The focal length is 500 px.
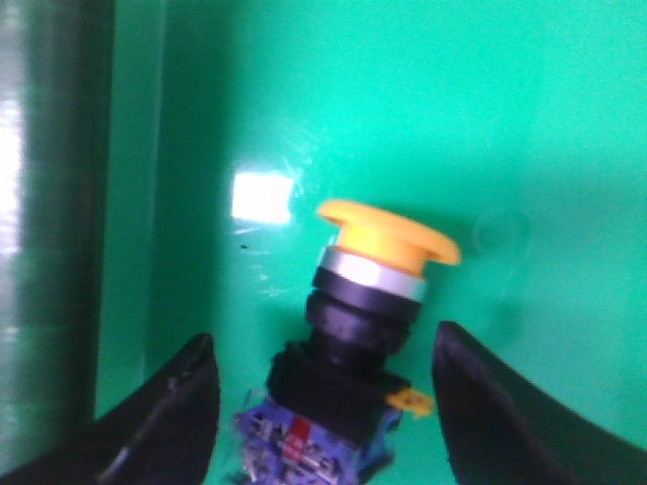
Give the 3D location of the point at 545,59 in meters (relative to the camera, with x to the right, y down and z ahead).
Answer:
(0.069, -0.053, 0.154)

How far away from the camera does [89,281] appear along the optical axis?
0.11 m

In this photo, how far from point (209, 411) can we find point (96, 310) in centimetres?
3.3

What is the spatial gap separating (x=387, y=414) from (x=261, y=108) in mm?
97

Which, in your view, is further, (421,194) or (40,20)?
(421,194)

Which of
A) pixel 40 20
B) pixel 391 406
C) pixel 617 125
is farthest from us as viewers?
pixel 617 125

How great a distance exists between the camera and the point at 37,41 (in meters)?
0.10

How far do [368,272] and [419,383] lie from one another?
5.8 cm

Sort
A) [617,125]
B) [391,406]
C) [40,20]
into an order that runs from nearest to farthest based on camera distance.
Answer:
[40,20], [391,406], [617,125]

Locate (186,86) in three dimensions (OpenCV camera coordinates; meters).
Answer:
(-0.042, -0.045, 0.157)

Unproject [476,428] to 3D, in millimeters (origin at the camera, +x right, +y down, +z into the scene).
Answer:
(28, 35, 90)

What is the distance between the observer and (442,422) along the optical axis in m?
0.11

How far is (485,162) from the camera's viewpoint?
0.16 m

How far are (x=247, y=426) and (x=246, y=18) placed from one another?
0.12 metres

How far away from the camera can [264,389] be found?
0.16 m

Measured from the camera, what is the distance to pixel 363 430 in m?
0.11

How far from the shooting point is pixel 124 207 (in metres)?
0.15

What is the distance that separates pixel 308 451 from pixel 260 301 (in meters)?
0.05

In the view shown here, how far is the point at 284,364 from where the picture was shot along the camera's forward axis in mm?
127

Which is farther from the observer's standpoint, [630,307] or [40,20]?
[630,307]

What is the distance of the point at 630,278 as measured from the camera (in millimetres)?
155

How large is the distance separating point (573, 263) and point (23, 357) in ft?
0.49

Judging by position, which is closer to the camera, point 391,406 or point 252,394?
point 391,406
